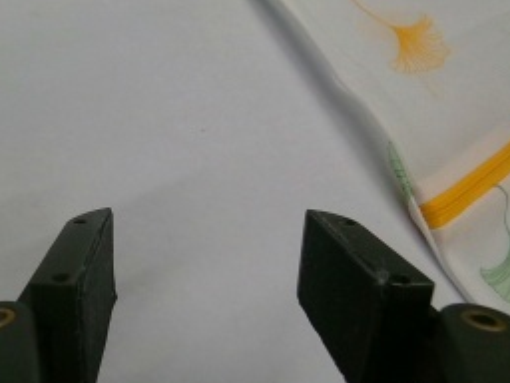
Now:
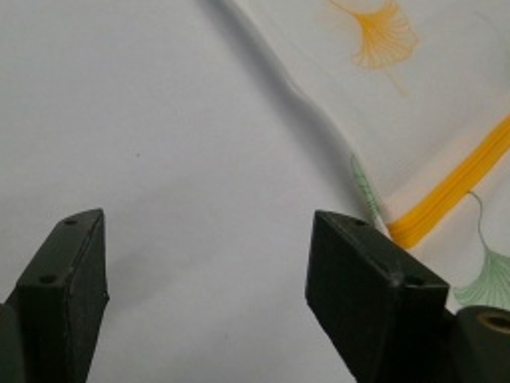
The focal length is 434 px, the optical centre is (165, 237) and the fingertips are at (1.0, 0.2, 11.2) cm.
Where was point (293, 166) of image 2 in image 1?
[335, 150]
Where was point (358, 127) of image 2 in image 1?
[394, 120]
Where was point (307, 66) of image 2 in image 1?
[349, 67]
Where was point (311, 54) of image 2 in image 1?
[353, 57]
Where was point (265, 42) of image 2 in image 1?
[312, 45]
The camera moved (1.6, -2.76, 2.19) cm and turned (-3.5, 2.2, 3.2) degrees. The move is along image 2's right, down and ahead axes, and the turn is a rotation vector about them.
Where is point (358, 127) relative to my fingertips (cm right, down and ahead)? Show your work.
Same point in image 1: (394, 120)
Lens distortion: small
Corrected for the turn = (394, 120) rotated by (3.5, -2.2, -3.2) degrees = (370, 81)
Shift in y = 81 - 127 = -46 px
Pixels from centre = 81 - 237 = -156 px
Depth = (focal length · move down - pixels from centre · move ahead) / shift = (434 · (-2.76) - (-156) · 2.19) / (-46) = (-1197.84 - (-341.64)) / (-46) = -856.2 / (-46) = 18.6 cm
Right of the camera = (x - centre x) · depth / focal length = (358 - 165) · 18.6 / 434 = 8.3 cm
Down from the camera = (y - centre y) · depth / focal length = (127 - 237) · 18.6 / 434 = -4.7 cm
Offset = (right, down, depth) - fingertips = (8.3, -4.7, 18.6) - (1.0, 0.2, 11.2) = (7.3, -4.9, 7.4) cm
Between the fingers? no
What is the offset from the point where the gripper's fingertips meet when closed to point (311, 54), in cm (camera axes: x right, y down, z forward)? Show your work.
Same point in image 1: (353, 57)
Lens distortion: small
Corrected for the turn = (353, 57) rotated by (3.5, -2.2, -3.2) degrees = (327, 18)
Shift in y = 18 - 54 = -36 px
Pixels from centre = 18 - 237 = -219 px
Depth = (focal length · move down - pixels from centre · move ahead) / shift = (434 · (-2.76) - (-219) · 2.19) / (-36) = (-1197.84 - (-479.61)) / (-36) = -718.23 / (-36) = 20.0 cm
Right of the camera = (x - centre x) · depth / focal length = (311 - 165) · 20.0 / 434 = 6.7 cm
Down from the camera = (y - centre y) · depth / focal length = (54 - 237) · 20.0 / 434 = -8.4 cm
Offset = (right, down, depth) - fingertips = (6.7, -8.4, 20.0) - (1.0, 0.2, 11.2) = (5.7, -8.6, 8.8) cm
Between the fingers? no
